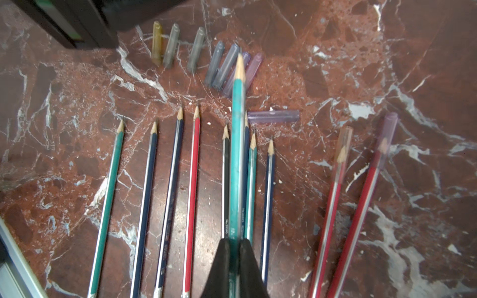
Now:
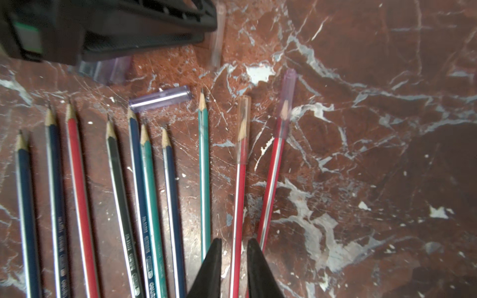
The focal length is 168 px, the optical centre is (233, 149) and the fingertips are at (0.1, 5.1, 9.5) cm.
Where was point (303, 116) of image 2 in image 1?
[398, 154]
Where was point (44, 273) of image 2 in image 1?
[149, 234]
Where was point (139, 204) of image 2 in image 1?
[241, 197]
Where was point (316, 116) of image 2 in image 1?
[411, 156]
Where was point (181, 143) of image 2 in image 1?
[282, 155]
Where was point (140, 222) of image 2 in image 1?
[240, 213]
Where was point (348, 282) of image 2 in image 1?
out of view
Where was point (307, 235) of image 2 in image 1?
[391, 262]
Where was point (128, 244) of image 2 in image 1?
[226, 228]
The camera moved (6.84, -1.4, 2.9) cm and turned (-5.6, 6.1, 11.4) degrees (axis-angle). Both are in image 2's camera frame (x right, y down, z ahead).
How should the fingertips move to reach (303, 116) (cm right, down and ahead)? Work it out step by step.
Match in image 1: (398, 154)
Lens distortion: small
With the camera's turn undone = (398, 154) rotated by (5.6, -6.1, -11.4) degrees = (364, 109)
Disparity in x = 364 − 303 = 61 px
Pixels from centre = 364 − 233 = 131 px
Depth = (focal length × move right − pixels from centre × move ahead) ÷ disparity = (168 × 6.84 − 131 × 2.9) ÷ 61 = (1149.12 − 379.9) ÷ 61 = 769.22 ÷ 61 = 12.6 cm
Right of the camera ≈ 5.3 cm
Down from the camera ≈ -2.3 cm
Offset = (right, down, depth) − fingertips = (5.3, -2.3, 12.6) − (0.1, 5.1, 9.5) = (5.2, -7.4, 3.1) cm
Between the fingers? no
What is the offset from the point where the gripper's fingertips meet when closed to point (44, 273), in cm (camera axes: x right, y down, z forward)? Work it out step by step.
Match in image 1: (149, 234)
Lens distortion: small
With the camera's turn undone = (149, 234) rotated by (5.6, -6.1, -11.4) degrees = (148, 235)
Disparity in x = 148 − 44 = 104 px
Pixels from centre = 148 − 233 = -85 px
Depth = (focal length × move right − pixels from centre × move ahead) ÷ disparity = (168 × 6.84 − (-85) × 2.9) ÷ 104 = (1149.12 − (-246.5)) ÷ 104 = 1395.62 ÷ 104 = 13.4 cm
Right of the camera ≈ -15.1 cm
Down from the camera ≈ 9.2 cm
Offset = (right, down, depth) − fingertips = (-15.1, 9.2, 13.4) − (0.1, 5.1, 9.5) = (-15.2, 4.1, 3.9) cm
Between the fingers? no
